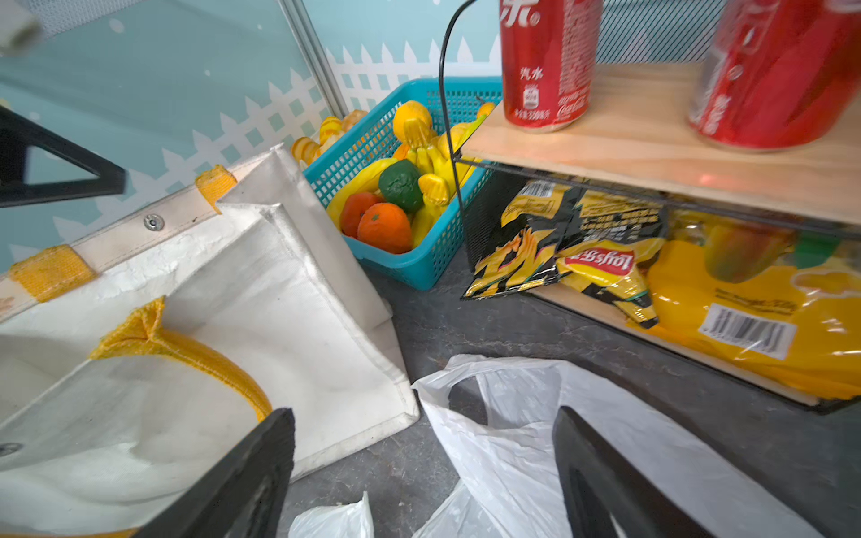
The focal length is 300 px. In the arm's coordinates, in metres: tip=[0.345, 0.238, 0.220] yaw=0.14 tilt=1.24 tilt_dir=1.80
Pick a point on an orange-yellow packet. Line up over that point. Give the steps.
Orange-yellow packet: at (745, 321)
Spot straight below the gripper: (483, 507)
Error right in the image ≈ 0.197 m
Error up in the image ≈ 0.081 m
Image right, in the arm's axes = (cos(yaw), sin(yaw)) = (cos(0.14), sin(0.14)) = (0.990, 0.140)
Image up, in the arm's axes = (-sin(yaw), cos(yaw)) = (-0.140, 0.990)
Move = error right × image right + error up × image up = 0.197 × (0.990, 0.140) + 0.081 × (-0.140, 0.990) = (0.184, 0.108) m
Goal = tip + move = (0.345, 0.238) + (0.184, 0.108) = (0.529, 0.346) m
Distance to move = √(0.184² + 0.108²) = 0.213 m
Lined up before the move (within 0.02 m)? 0.213 ≥ 0.02, so no
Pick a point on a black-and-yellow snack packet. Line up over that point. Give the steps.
Black-and-yellow snack packet: at (526, 242)
Spot straight below the gripper: (483, 507)
Error right in the image ≈ 0.075 m
Error up in the image ≈ 0.182 m
Image right, in the arm's axes = (cos(yaw), sin(yaw)) = (cos(0.14), sin(0.14)) = (0.990, 0.140)
Image up, in the arm's axes = (-sin(yaw), cos(yaw)) = (-0.140, 0.990)
Move = error right × image right + error up × image up = 0.075 × (0.990, 0.140) + 0.182 × (-0.140, 0.990) = (0.049, 0.191) m
Goal = tip + move = (0.345, 0.238) + (0.049, 0.191) = (0.394, 0.429) m
Distance to move = √(0.049² + 0.191²) = 0.197 m
Lined up before the move (within 0.02 m)? 0.197 ≥ 0.02, so no
